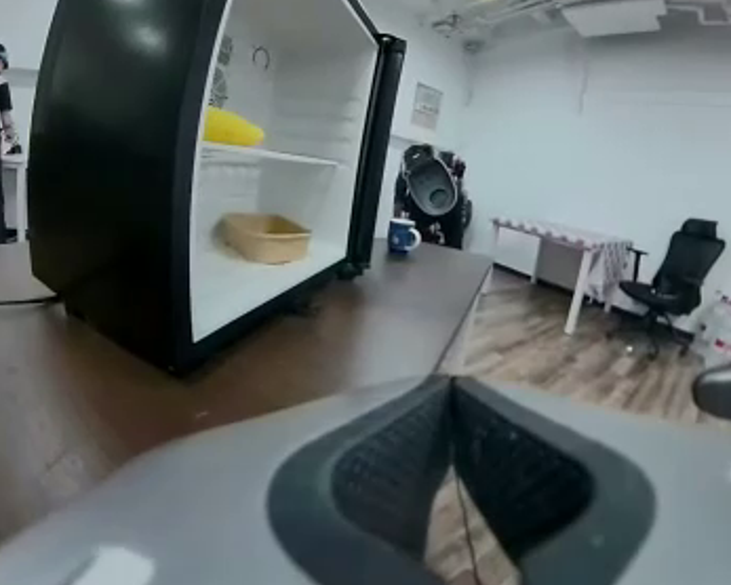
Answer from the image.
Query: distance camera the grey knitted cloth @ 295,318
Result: I can't find the grey knitted cloth in this picture.
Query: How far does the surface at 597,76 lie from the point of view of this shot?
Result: Roughly 2.26 m from the viewpoint.
